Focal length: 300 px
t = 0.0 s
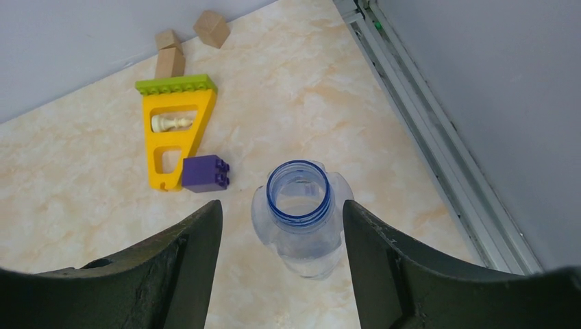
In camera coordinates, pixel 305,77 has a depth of 35.9 cm.
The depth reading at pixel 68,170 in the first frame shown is 38.4 cm.
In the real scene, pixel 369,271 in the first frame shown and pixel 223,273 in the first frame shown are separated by 23.9 cm, point to point.
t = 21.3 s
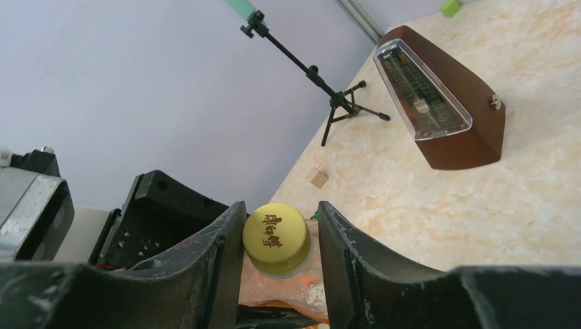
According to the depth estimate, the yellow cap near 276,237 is 12.7 cm from the camera.
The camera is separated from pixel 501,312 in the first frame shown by 4.5 cm.
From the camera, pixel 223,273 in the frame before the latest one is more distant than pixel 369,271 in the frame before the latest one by 20.5 cm.
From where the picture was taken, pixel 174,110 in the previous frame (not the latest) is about 37.0 cm away.
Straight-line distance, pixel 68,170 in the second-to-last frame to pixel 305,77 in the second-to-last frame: 32.9 cm.
